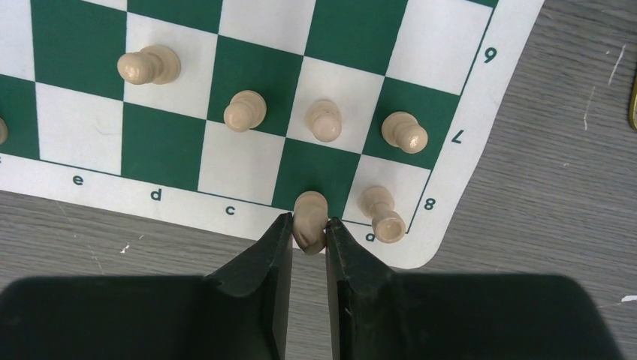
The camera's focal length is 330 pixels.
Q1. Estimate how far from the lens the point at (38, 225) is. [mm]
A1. about 167mm

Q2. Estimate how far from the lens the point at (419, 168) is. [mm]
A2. about 161mm

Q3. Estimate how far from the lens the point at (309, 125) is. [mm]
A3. about 143mm

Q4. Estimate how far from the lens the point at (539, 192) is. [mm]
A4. about 169mm

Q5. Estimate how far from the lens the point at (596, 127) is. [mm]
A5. about 157mm

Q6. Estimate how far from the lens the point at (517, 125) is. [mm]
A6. about 156mm

